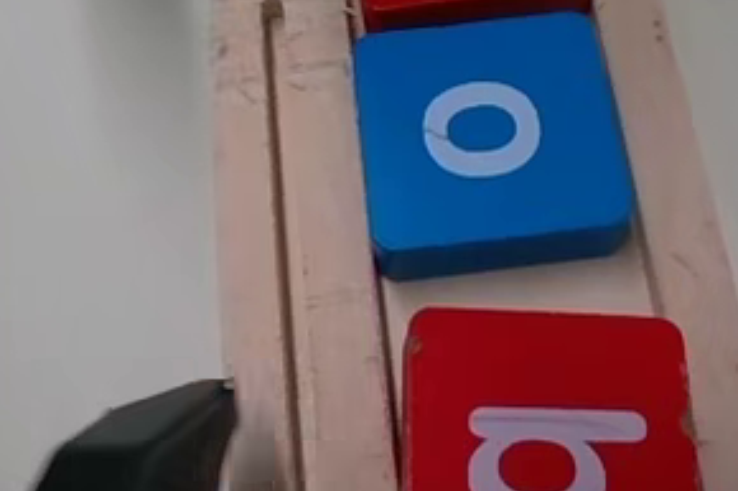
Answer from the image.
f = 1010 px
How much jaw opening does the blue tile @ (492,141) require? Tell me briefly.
About 2.8 cm.
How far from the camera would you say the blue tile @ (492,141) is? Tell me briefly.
Approximately 10.8 cm.
